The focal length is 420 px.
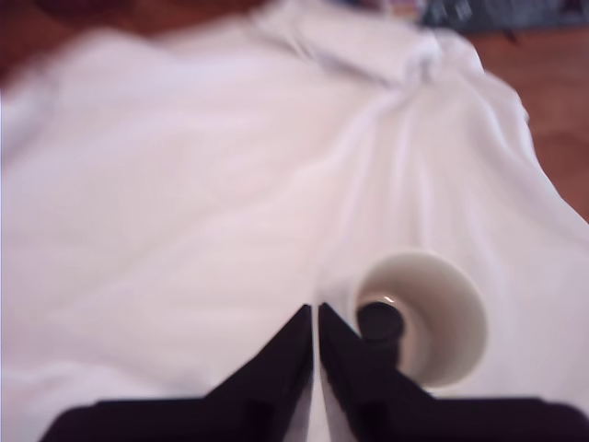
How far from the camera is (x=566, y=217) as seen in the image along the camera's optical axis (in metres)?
0.40

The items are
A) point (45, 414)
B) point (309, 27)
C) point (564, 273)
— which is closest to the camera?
point (45, 414)

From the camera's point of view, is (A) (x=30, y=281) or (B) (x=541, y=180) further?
(B) (x=541, y=180)

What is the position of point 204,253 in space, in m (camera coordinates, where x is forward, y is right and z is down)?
(0.349, -0.078, 0.029)

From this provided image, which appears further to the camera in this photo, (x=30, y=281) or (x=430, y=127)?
(x=430, y=127)

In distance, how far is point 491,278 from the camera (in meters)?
0.37

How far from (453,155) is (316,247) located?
0.559 feet

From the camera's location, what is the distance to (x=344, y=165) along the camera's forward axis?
395mm

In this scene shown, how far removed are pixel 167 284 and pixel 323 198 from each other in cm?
15.3

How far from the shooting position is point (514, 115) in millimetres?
444

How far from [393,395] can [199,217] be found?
302mm

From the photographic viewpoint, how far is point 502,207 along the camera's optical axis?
0.40 metres

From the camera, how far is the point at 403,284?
1.087 ft

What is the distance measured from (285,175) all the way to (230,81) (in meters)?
0.11

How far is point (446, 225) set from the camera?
0.38m

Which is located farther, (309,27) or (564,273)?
(309,27)

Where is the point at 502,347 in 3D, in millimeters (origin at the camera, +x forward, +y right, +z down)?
(345, 169, 106)

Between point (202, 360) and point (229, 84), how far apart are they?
25.8 cm

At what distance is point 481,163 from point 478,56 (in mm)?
141

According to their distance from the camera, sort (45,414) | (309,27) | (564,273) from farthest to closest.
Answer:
(309,27) > (564,273) > (45,414)

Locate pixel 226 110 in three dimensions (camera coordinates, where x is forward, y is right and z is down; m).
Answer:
(0.398, -0.068, -0.105)

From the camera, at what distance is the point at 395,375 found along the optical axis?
0.09 m

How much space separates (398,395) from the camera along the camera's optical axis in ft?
0.26
